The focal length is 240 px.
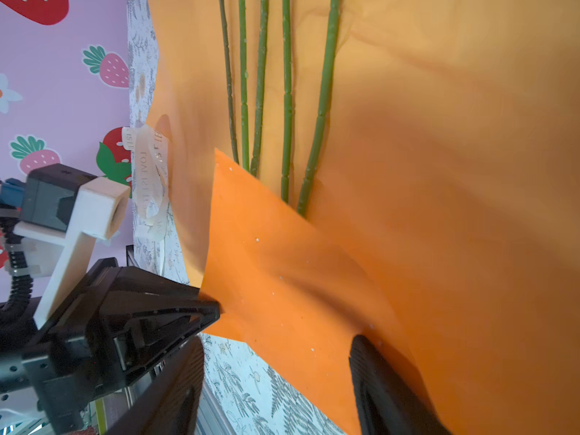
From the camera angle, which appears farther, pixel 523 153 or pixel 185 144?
pixel 185 144

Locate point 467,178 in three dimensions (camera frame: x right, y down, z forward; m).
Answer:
(0.068, -0.014, 0.098)

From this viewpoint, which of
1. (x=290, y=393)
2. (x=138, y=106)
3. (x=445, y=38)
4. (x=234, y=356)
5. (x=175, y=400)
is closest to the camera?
(x=175, y=400)

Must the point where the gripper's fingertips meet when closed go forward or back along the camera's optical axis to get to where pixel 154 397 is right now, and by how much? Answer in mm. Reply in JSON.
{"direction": "back", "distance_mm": 31}

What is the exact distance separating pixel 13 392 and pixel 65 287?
5.4cm

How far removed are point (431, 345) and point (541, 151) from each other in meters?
0.081

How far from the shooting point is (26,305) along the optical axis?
0.138 metres

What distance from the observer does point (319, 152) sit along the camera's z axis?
0.148 metres

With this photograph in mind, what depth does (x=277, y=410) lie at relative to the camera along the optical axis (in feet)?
0.665

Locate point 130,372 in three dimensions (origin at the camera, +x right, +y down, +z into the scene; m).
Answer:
(-0.094, 0.085, 0.140)

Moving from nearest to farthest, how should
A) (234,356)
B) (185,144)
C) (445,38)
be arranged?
1. (445,38)
2. (234,356)
3. (185,144)

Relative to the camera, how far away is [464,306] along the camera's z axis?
10.3 cm

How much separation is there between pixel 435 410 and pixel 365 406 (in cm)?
5.2

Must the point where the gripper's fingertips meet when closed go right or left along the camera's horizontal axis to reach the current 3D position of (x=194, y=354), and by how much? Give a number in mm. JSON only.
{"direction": "left", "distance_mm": 28}

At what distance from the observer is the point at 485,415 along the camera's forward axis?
0.101 meters

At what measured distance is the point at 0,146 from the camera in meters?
0.431

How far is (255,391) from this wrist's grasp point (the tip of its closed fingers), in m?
0.165

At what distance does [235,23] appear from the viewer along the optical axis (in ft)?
0.658

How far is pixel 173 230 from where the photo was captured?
0.359 metres

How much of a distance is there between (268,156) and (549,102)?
142mm

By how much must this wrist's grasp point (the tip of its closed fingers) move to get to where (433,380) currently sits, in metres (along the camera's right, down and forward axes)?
(0.069, 0.019, 0.018)

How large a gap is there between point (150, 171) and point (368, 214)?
353 mm

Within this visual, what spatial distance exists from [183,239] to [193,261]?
0.037 meters

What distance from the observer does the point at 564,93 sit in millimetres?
79

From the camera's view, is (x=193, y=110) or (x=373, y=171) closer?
(x=373, y=171)

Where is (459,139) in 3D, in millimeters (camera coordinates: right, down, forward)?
(66, -29, 98)

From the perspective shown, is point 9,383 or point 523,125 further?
point 9,383
